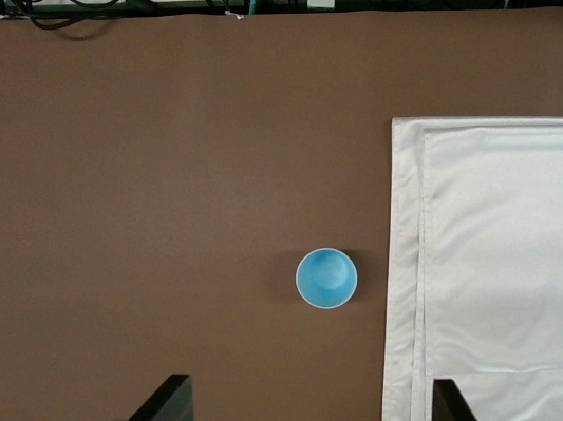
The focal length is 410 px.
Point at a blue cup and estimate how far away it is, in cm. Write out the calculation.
Location: (325, 274)
Endpoints: (296, 278), (356, 278)
Size in pixels = 356 - 296 = 60 px
True size ~ 8.4 cm
Depth = focal length * true size / size in pixels = 410 * 8.4 / 60 = 57.4 cm
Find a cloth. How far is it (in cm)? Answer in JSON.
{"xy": [531, 272], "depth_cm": 58.7}
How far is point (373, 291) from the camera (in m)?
0.60
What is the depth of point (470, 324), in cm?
59.2
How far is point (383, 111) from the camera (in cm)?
58.8
